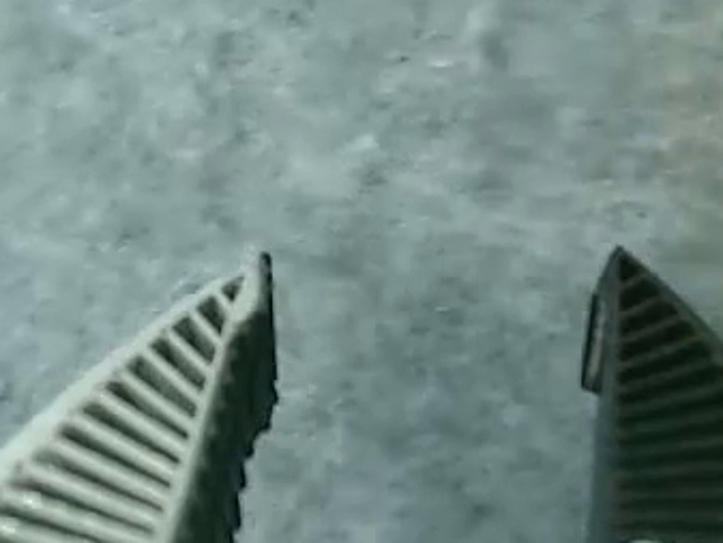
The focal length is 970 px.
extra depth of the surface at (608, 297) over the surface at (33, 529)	3 cm
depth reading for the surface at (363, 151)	15 cm
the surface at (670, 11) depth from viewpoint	14 cm
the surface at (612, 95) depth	14 cm
